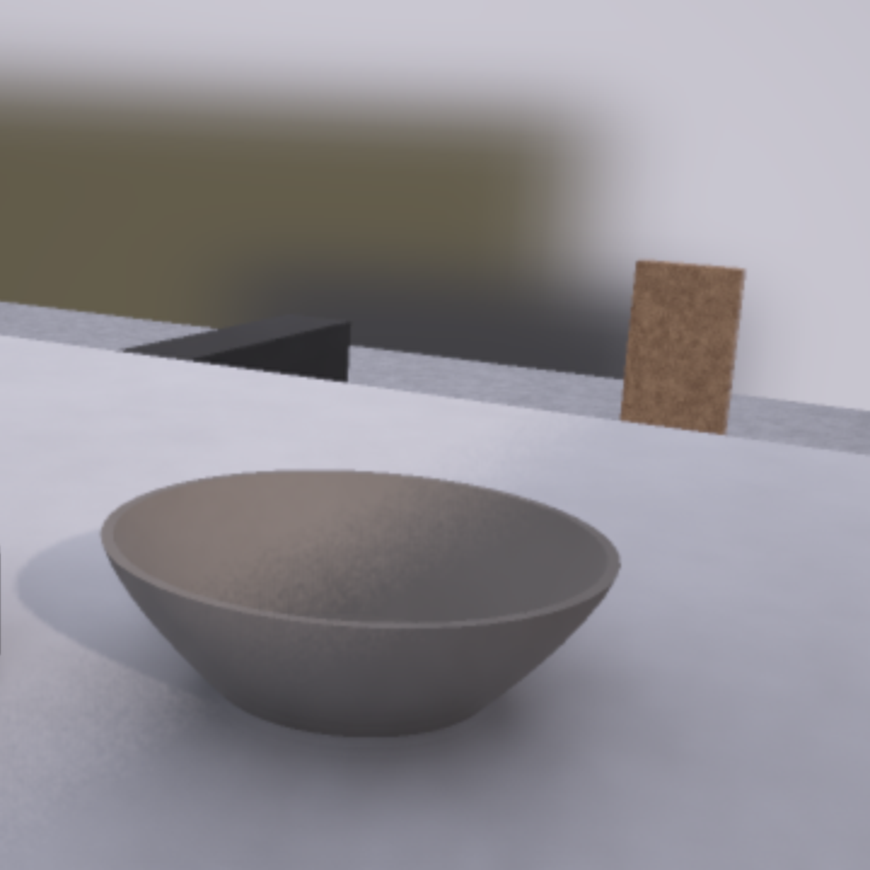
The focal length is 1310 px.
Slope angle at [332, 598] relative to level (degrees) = 47 deg
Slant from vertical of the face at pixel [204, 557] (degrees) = 38 deg
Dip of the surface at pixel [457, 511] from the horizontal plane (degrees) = 61 deg
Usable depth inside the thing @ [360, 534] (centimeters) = 4 cm
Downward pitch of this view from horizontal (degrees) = 13 deg
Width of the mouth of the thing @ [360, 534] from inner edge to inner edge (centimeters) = 13 cm
